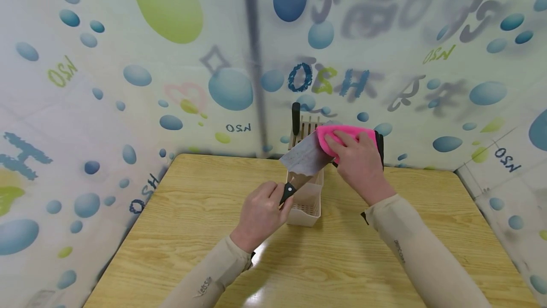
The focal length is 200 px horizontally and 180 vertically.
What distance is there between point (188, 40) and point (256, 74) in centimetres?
16.3

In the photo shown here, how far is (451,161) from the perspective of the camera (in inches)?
26.37

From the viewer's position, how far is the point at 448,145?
0.585 meters

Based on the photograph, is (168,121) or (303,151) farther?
(168,121)

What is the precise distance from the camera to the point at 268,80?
0.503 m

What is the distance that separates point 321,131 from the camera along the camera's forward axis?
0.453m

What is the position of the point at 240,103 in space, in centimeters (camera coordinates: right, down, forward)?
(-10.5, -15.6, 56.6)

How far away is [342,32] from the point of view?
1.415ft

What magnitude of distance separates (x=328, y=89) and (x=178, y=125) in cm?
48.0

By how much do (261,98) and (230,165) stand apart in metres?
0.303

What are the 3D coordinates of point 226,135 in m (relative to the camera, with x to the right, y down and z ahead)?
(-0.170, -0.066, 0.674)

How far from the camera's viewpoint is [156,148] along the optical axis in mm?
656

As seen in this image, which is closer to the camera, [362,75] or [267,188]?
[267,188]

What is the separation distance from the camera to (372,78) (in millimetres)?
487

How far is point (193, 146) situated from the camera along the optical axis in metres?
0.757

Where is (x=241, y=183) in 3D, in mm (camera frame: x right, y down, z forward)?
(-120, 111, 679)

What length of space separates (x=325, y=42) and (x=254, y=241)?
1.553 ft

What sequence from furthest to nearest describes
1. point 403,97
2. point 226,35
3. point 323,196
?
point 323,196 > point 403,97 > point 226,35

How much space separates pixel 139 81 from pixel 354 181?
58.3 cm

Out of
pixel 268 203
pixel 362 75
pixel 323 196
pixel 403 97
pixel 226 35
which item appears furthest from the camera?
pixel 323 196

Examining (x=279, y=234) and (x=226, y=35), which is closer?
(x=226, y=35)

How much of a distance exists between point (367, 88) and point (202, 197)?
0.583 metres

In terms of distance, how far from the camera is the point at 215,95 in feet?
1.814
